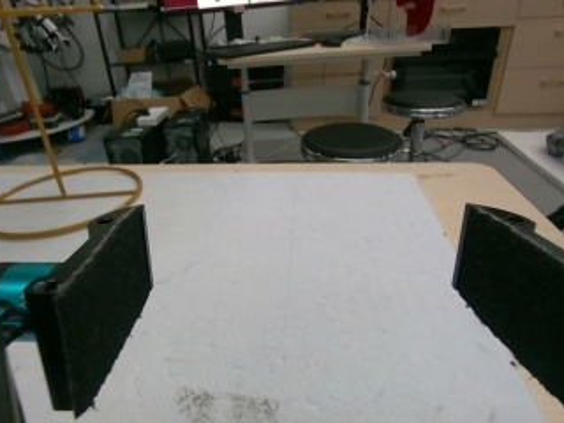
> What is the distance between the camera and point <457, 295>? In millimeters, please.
Approximately 253 millimeters.
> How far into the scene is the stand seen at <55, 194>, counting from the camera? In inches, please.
I'd estimate 16.0 inches.
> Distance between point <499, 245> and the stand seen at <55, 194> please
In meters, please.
Best guess: 0.436 meters.
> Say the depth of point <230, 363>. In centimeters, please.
Point <230, 363> sits about 20.9 centimeters away.
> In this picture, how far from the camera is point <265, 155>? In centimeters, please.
It's 230.6 centimeters away.
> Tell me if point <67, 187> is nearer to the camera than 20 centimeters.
no
